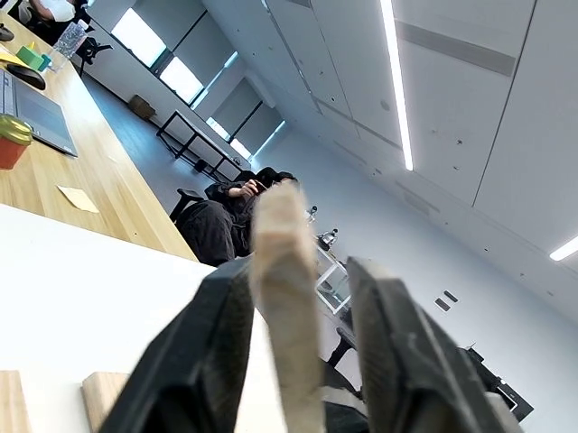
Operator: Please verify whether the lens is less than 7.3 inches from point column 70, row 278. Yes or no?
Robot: no
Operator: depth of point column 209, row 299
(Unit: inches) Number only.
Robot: 3
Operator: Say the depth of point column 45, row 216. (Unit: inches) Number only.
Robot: 15
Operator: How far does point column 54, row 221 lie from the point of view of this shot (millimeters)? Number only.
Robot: 390
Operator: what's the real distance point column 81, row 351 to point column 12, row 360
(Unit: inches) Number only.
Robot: 2
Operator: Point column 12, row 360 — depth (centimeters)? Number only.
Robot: 22
